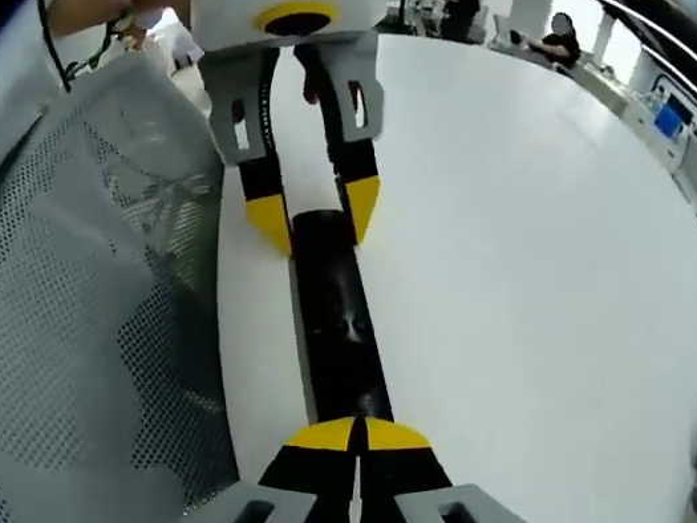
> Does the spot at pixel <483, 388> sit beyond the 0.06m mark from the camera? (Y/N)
Y
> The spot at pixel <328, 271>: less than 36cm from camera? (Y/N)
Y
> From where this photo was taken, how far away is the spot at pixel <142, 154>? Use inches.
That's 7.8in.
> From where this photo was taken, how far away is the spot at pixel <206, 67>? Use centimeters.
Somewhere near 10.2cm.
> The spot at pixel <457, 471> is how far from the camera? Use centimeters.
Depth: 11.3cm.
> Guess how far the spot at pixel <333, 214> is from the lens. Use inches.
Estimated at 7.4in.
